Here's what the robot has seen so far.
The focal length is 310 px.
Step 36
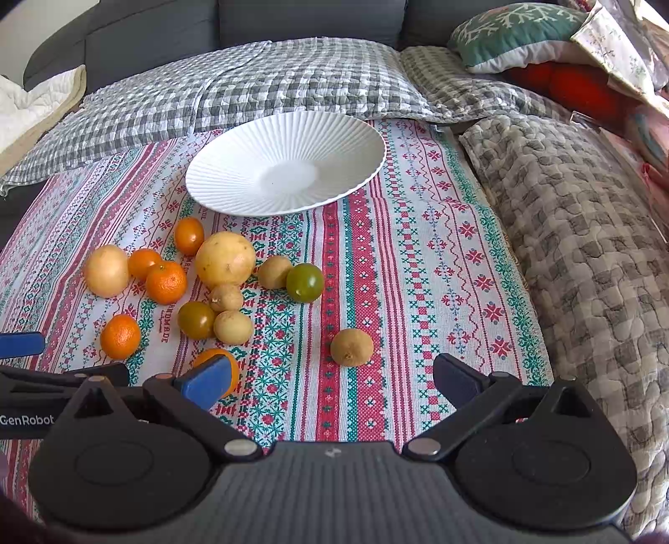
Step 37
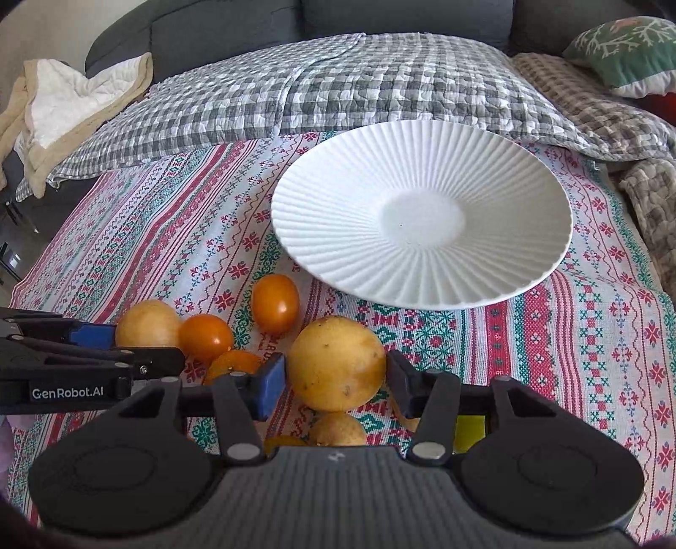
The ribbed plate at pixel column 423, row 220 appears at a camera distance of 227mm.
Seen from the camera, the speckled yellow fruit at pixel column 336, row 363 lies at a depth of 127mm.
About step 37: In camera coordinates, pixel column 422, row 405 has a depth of 95mm.
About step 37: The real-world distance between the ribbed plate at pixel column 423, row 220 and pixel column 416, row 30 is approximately 665mm.
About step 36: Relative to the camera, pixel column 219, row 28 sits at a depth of 681mm.
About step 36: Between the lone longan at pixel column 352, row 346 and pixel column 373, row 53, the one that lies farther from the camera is pixel column 373, row 53.
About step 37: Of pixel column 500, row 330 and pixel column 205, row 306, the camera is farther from pixel column 205, row 306.
